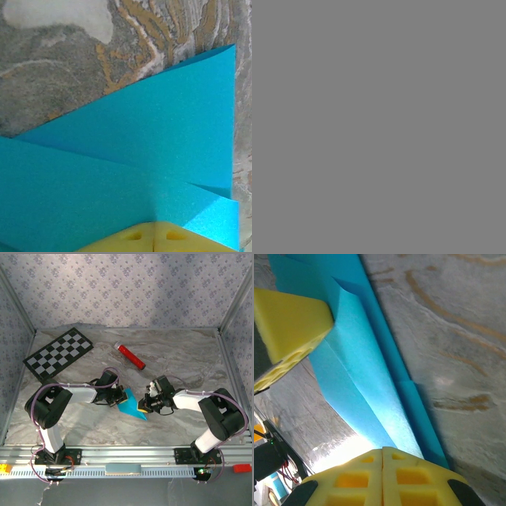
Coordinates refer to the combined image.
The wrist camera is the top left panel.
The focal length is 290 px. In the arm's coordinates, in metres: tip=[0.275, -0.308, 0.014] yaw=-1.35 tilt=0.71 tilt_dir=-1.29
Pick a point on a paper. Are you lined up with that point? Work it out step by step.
Paper: pixel (128, 144)
Spot straight below the gripper: (148, 236)
Gap right in the image ≈ -0.008 m
Gap up in the image ≈ 0.037 m
Image right, in the arm's axes = (cos(yaw), sin(yaw)) = (cos(-1.35), sin(-1.35)) = (0.219, -0.976)
Image up, in the arm's axes = (-sin(yaw), cos(yaw)) = (0.976, 0.219)
Move = gap right × image right + gap up × image up = -0.008 × (0.219, -0.976) + 0.037 × (0.976, 0.219) = (0.034, 0.016) m
New position = tip + move = (0.275, -0.308) + (0.034, 0.016) = (0.309, -0.292) m
Distance to move = √(0.034² + 0.016²) = 0.038 m
Lined up (within 0.02 m)? 0.038 ≥ 0.02, so no
